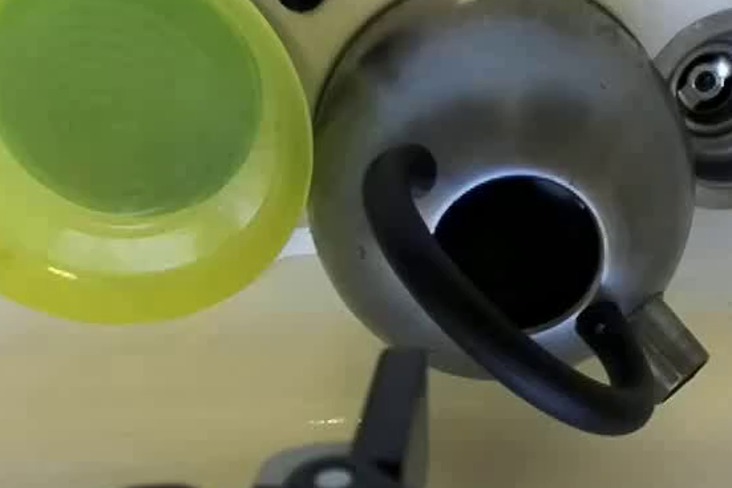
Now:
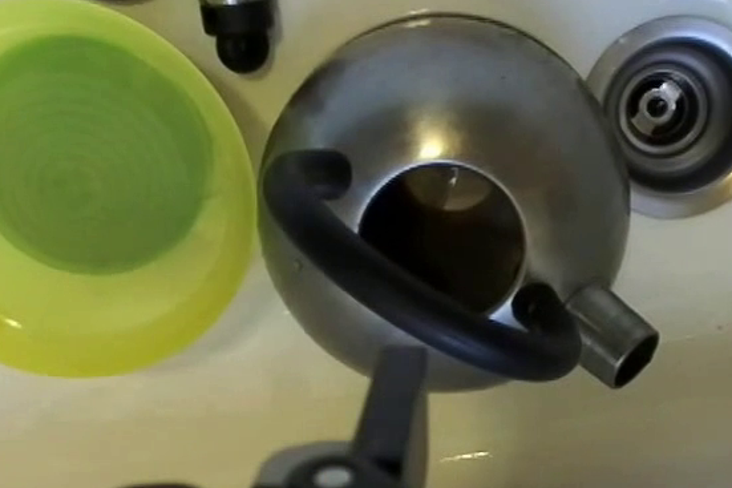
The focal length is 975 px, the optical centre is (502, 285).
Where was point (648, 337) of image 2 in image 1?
[702, 361]
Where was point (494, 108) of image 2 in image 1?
[585, 114]
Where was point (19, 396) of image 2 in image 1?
[8, 310]
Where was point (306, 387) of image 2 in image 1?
[315, 331]
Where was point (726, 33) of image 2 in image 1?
out of view
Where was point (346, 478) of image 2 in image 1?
on the gripper
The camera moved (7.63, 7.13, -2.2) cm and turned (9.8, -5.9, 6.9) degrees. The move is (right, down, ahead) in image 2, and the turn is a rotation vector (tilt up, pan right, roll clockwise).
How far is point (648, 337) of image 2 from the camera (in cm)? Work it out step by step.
Same point in image 1: (702, 361)
Lens distortion: small
Without the rotation = (702, 361) rotated by (-9.8, 5.9, -6.9) degrees = (835, 504)
Disparity in x = 835 - 648 = 187 px
Pixels from centre = 835 - 502 = 333 px
Depth = (focal length * move right - pixels from centre * move ahead) / disparity = (975 * 7.63 - 333 * (-2.2)) / 187 = (7439.25 - (-732.6)) / 187 = 8171.85 / 187 = 43.7 cm
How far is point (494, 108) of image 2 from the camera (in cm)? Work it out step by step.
Same point in image 1: (585, 114)
Lens distortion: small
Without the rotation = (585, 114) rotated by (-9.8, 5.9, -6.9) degrees = (674, 266)
Disparity in x = 674 - 494 = 180 px
Pixels from centre = 674 - 502 = 172 px
Depth = (focal length * move right - pixels from centre * move ahead) / disparity = (975 * 7.63 - 172 * (-2.2)) / 180 = (7439.25 - (-378.4)) / 180 = 7817.65 / 180 = 43.4 cm
